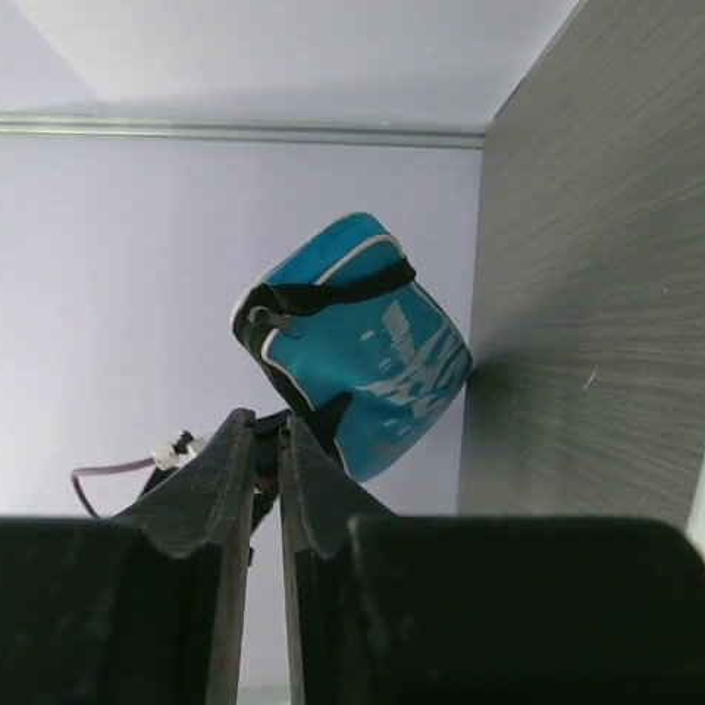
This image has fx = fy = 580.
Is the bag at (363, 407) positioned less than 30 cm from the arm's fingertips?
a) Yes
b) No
b
